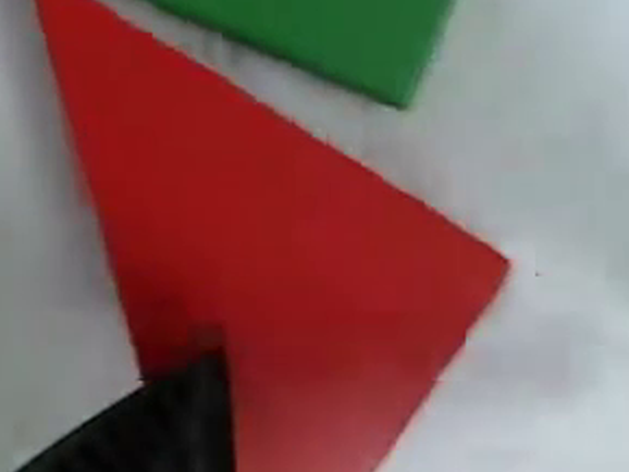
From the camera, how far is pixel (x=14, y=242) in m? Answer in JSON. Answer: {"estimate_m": 0.129}
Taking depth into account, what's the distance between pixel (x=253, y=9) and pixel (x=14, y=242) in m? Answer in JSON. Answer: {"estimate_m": 0.044}
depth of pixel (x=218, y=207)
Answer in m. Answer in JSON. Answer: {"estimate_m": 0.128}
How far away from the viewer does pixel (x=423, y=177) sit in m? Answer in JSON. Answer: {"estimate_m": 0.135}
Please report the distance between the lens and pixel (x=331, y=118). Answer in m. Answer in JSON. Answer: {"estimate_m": 0.133}
